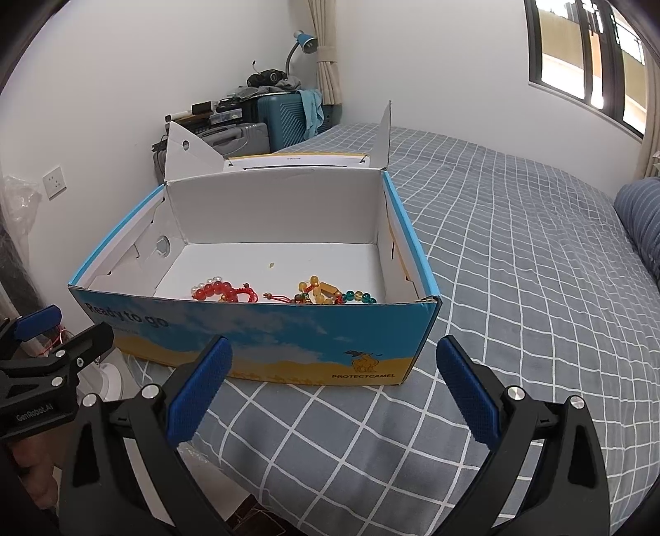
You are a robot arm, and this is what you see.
| the surface at [491, 151] depth (from camera) (mm) | 915 |
| Euclidean the surface at [306, 343]–the surface at [281, 123] (mm) | 1072 |
| camera-to-surface at [516, 125] distance (mm) | 809 |
